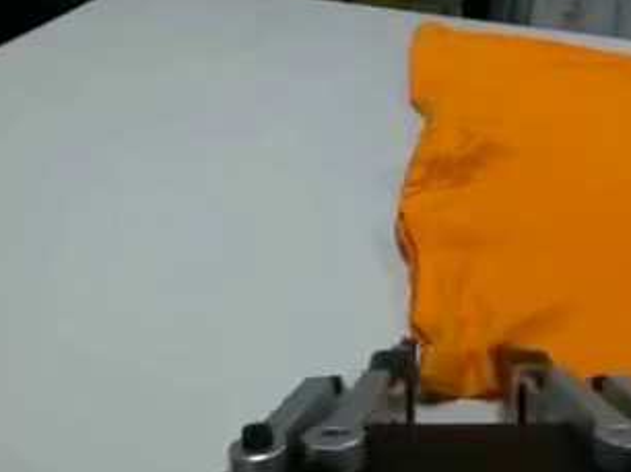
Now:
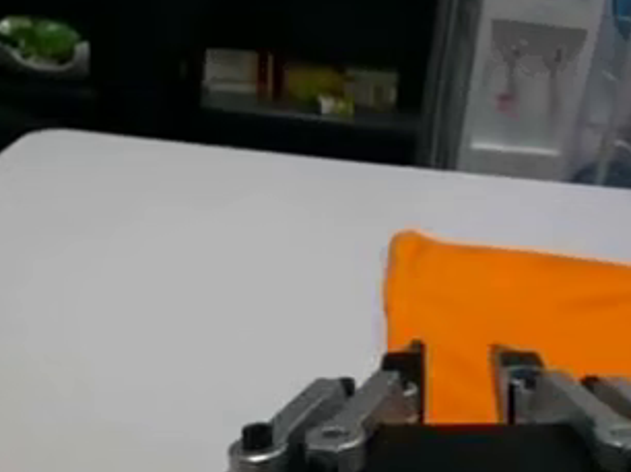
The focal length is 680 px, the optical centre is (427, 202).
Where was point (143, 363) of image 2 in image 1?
[244, 110]
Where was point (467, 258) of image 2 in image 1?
[520, 72]
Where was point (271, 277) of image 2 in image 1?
[347, 73]
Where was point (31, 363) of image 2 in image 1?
[157, 104]
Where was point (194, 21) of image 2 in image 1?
out of view
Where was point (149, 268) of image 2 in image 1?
[245, 62]
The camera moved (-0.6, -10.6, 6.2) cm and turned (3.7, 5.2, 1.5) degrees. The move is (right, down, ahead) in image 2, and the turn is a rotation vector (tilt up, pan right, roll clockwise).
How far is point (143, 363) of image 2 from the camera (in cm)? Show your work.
Same point in image 1: (244, 110)
Lens distortion: small
With the camera's turn undone = (244, 110) rotated by (-3.7, -5.2, -1.5) degrees = (176, 158)
Shift in y = 158 - 363 = -205 px
Pixels from centre = 158 - 202 = -44 px
Depth = (focal length · move down - pixels from centre · move ahead) / shift = (680 · (-10.6) - (-44) · 6.2) / (-205) = (-7208 - (-272.8)) / (-205) = -6935.2 / (-205) = 33.8 cm
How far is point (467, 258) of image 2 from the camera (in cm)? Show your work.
Same point in image 1: (520, 72)
Lens distortion: small
With the camera's turn undone = (520, 72) rotated by (-3.7, -5.2, -1.5) degrees = (454, 116)
Shift in y = 116 - 258 = -142 px
Pixels from centre = 116 - 202 = -86 px
Depth = (focal length · move down - pixels from centre · move ahead) / shift = (680 · (-10.6) - (-86) · 6.2) / (-142) = (-7208 - (-533.2)) / (-142) = -6674.8 / (-142) = 47.0 cm
